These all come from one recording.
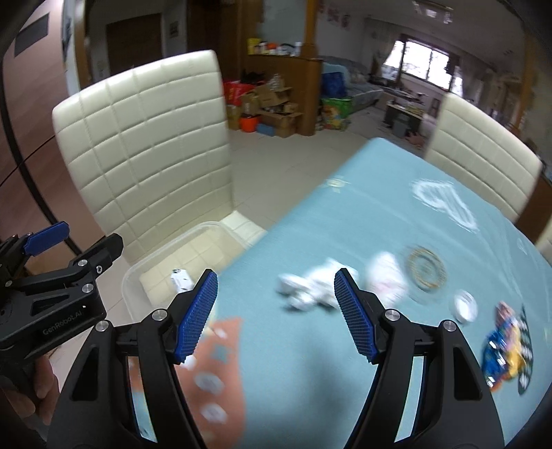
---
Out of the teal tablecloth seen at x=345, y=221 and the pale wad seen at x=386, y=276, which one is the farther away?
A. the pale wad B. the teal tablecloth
B
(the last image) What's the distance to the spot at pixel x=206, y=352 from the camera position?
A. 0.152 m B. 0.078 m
A
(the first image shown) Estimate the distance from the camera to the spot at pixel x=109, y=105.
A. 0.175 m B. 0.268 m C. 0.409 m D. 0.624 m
B
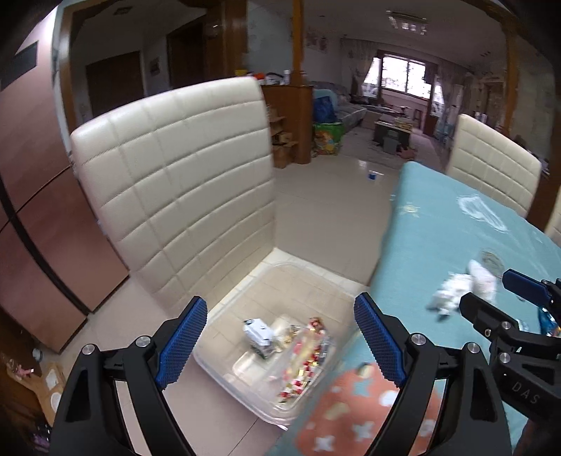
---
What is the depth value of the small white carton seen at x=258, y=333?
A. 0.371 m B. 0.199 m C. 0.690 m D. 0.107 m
A
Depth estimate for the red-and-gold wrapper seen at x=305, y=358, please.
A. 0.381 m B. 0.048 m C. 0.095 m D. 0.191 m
A
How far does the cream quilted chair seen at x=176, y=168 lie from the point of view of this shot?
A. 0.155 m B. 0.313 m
B
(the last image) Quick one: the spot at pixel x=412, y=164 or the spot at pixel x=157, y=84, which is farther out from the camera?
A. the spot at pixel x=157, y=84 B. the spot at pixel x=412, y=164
A
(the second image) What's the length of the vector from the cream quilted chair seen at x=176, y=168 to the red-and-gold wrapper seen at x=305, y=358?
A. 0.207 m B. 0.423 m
B
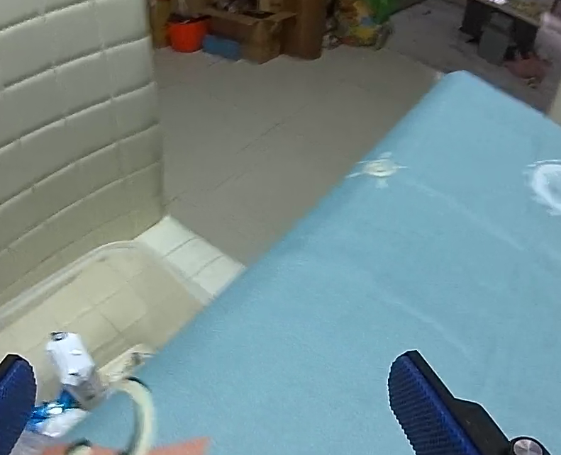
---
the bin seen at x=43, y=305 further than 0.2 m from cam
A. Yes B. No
A
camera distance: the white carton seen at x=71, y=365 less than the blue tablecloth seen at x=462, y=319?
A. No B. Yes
A
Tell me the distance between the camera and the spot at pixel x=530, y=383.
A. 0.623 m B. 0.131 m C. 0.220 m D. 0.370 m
C
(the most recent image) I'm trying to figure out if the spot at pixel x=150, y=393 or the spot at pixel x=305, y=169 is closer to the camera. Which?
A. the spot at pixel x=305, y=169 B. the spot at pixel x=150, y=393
B
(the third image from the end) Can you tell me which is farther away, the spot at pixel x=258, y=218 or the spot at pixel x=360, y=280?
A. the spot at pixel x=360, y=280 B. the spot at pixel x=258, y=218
B
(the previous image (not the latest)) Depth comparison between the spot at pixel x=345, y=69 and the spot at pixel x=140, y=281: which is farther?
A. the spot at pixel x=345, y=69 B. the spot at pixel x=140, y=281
A
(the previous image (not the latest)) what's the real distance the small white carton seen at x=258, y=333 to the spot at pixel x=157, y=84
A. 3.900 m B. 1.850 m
A
